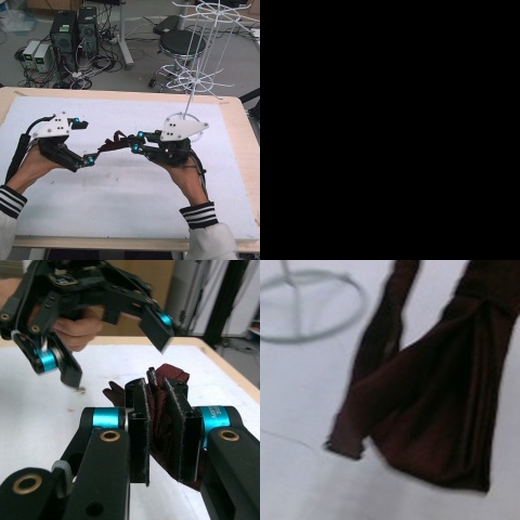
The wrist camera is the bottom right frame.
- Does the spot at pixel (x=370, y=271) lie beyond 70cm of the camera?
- no
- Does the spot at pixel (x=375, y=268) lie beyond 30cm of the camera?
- yes
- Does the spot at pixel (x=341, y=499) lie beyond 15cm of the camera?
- yes
